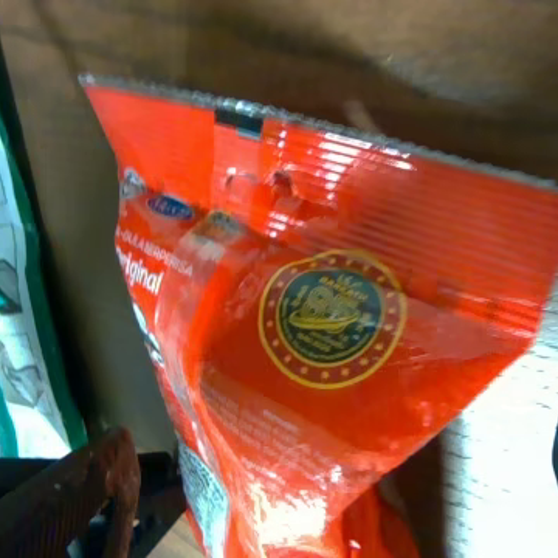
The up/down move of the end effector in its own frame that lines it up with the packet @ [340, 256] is 3.2 cm up.
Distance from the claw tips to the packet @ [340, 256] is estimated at 4.0 cm.
